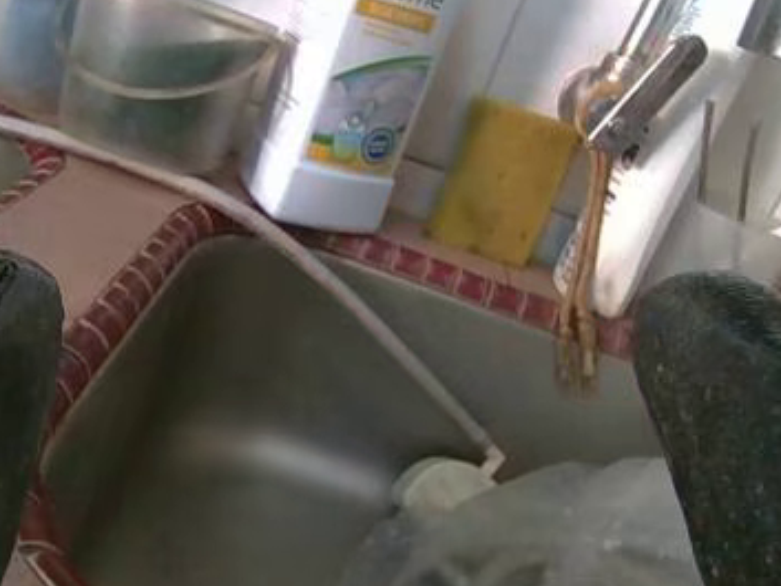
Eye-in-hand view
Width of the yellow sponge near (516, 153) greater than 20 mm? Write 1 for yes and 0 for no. 1
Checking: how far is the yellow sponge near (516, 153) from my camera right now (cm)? 52.5 cm
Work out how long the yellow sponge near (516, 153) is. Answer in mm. 90 mm
